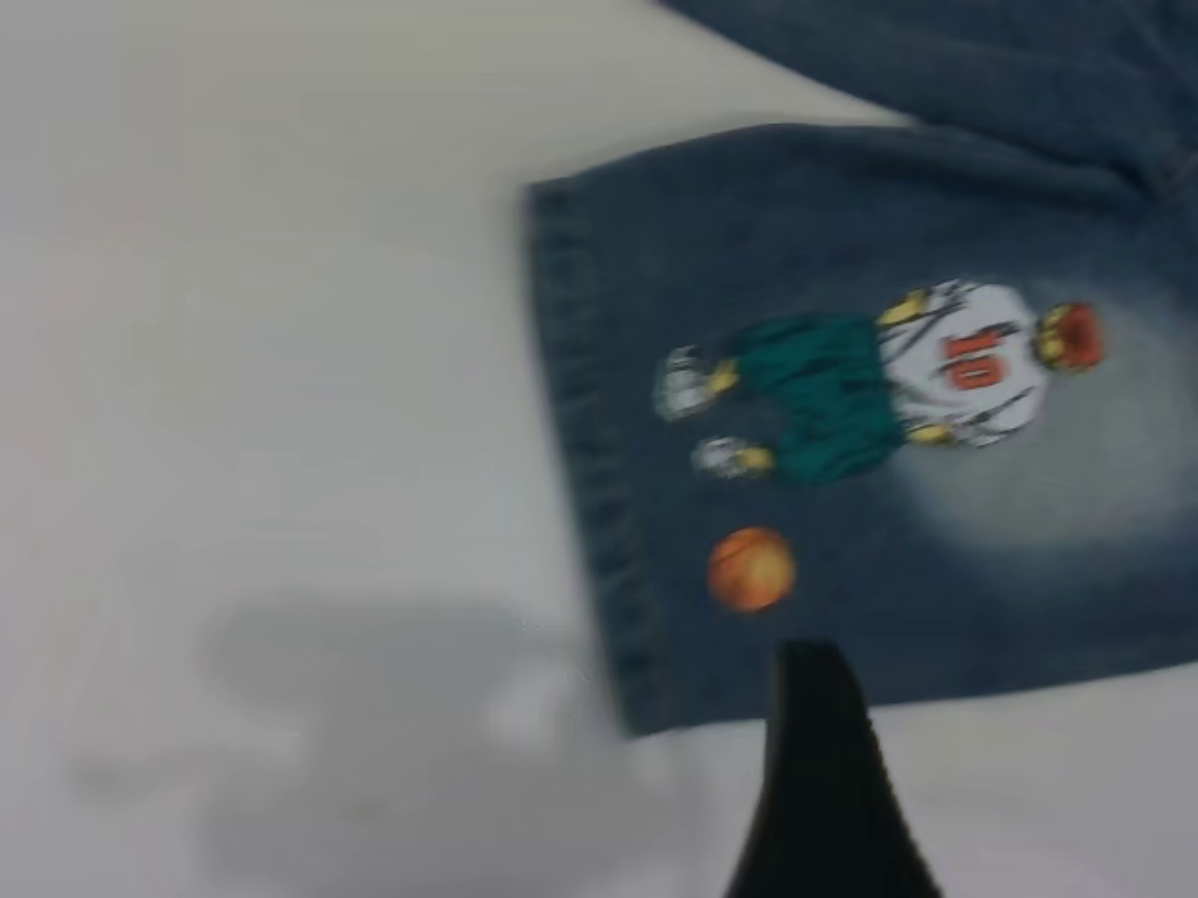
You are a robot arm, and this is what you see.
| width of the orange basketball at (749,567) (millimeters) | 28 |
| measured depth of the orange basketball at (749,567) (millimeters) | 366 |
